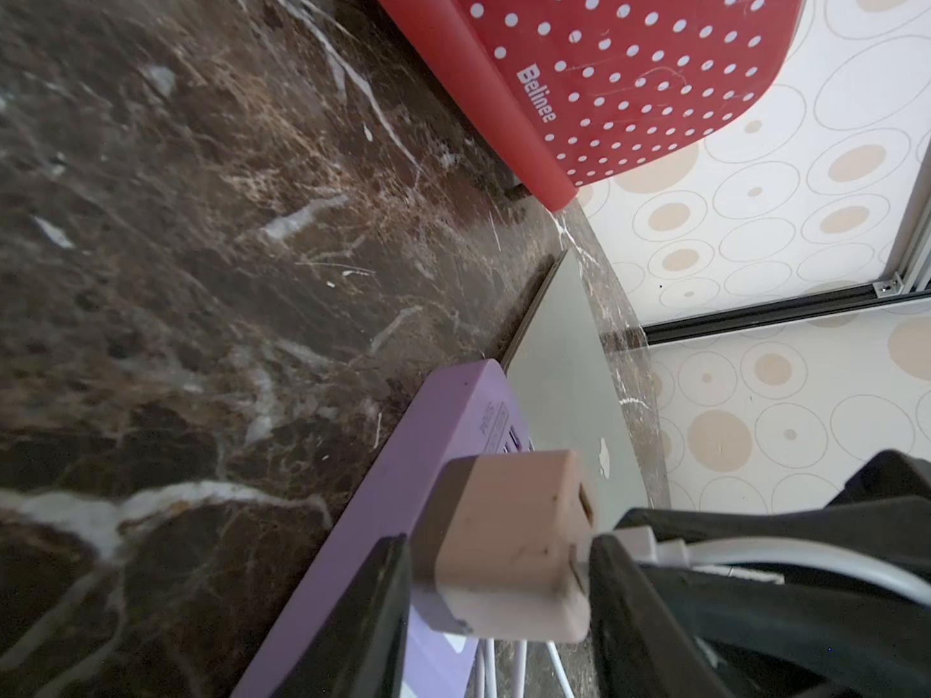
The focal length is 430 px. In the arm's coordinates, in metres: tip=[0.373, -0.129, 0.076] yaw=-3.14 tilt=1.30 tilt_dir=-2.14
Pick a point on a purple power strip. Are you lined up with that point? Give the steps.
Purple power strip: at (464, 418)
Going straight down, the gripper lands at: (289, 555)
Error right in the image ≈ 0.039 m
Error up in the image ≈ 0.042 m
Image right, in the arm's axes = (cos(yaw), sin(yaw)) = (cos(-3.14), sin(-3.14)) = (-1.000, -0.002)
Image up, in the arm's axes = (-sin(yaw), cos(yaw)) = (0.002, -1.000)
Move = error right * image right + error up * image up = 0.039 * (-1.000, -0.002) + 0.042 * (0.002, -1.000) = (-0.039, -0.042) m
Target = tip + move = (0.373, -0.129) + (-0.039, -0.042) = (0.334, -0.171) m
Distance to move = sqrt((-0.039)^2 + (-0.042)^2) = 0.057 m
Lined up (within 0.02 m)? 0.057 >= 0.02, so no
